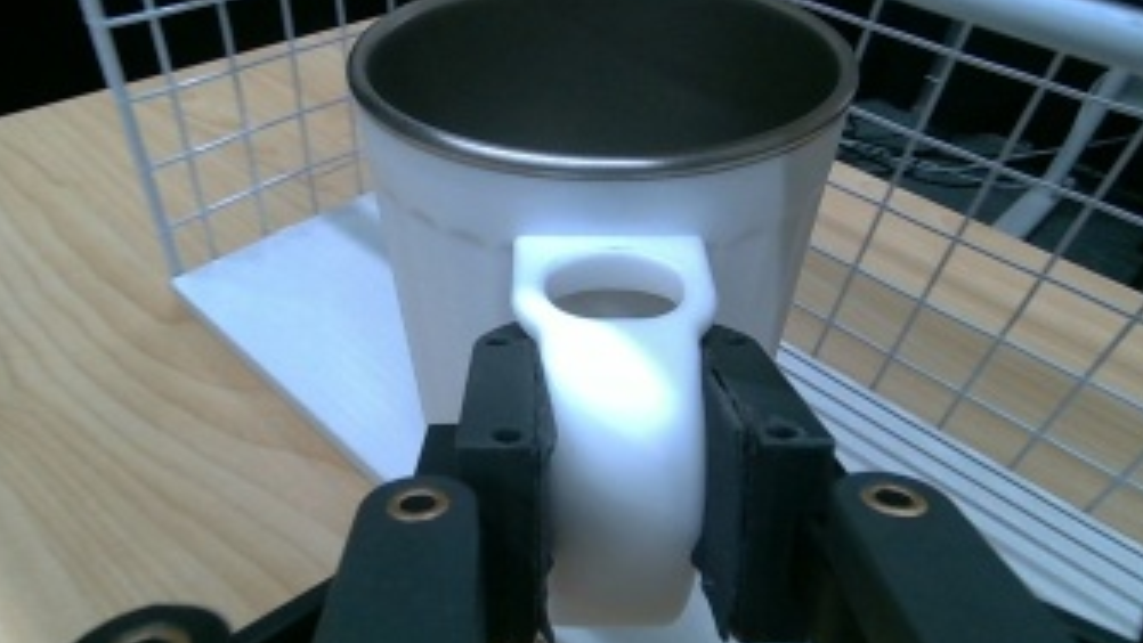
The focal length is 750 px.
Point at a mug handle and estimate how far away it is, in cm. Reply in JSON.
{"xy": [614, 302], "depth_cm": 11.1}
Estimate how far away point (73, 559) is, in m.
0.220
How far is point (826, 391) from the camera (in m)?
0.275
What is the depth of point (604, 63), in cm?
19.1
